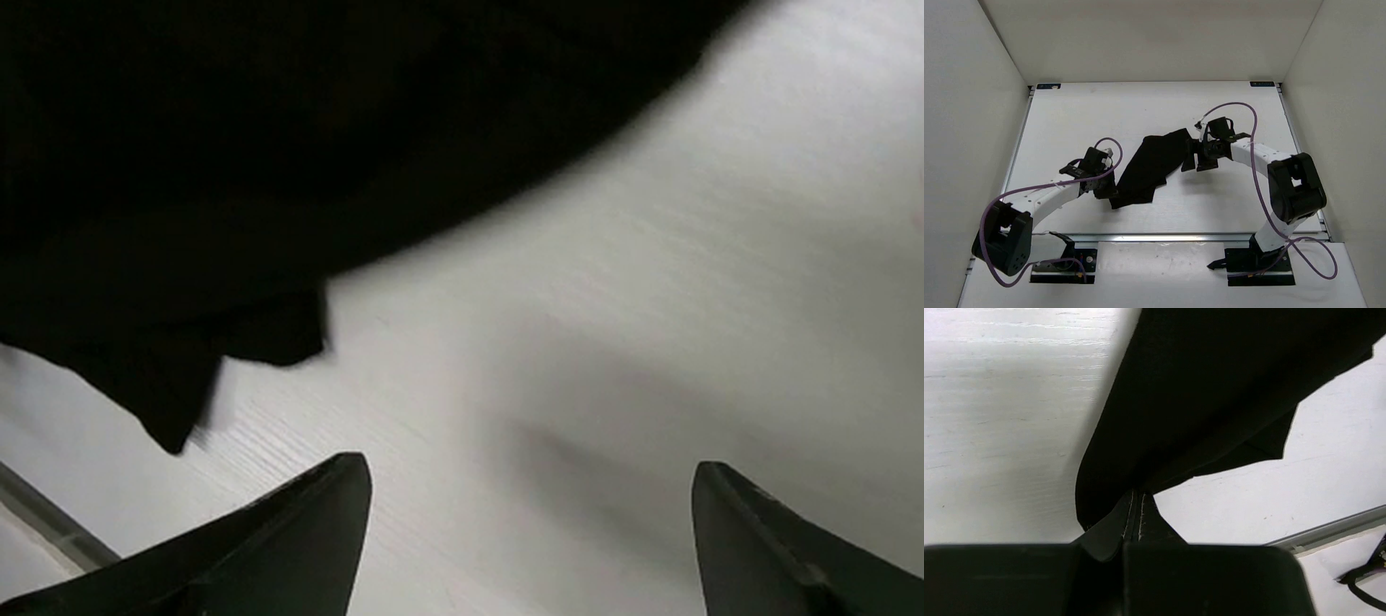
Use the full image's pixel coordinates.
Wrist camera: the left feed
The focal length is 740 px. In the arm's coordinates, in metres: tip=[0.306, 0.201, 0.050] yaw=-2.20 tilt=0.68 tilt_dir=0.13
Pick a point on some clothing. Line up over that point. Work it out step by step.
Clothing: at (295, 103)
Where the gripper would land: (611, 410)
Offset right in the image: about -0.077 m
Offset up in the image: about 0.069 m
Image right, in the arm's axes = (cos(yaw), sin(yaw)) = (cos(-2.20), sin(-2.20)) = (-0.589, -0.808)
Image up, in the arm's axes = (-sin(yaw), cos(yaw)) = (0.808, -0.589)
Move = offset right * image right + offset up * image up = -0.077 * (-0.589, -0.808) + 0.069 * (0.808, -0.589) = (0.101, 0.022) m
Target = tip + move = (0.306, 0.201) + (0.101, 0.022) = (0.407, 0.223) m
Distance to move = sqrt(0.101^2 + 0.022^2) = 0.103 m
Already lined up (within 0.02 m)? 0.103 >= 0.02, so no
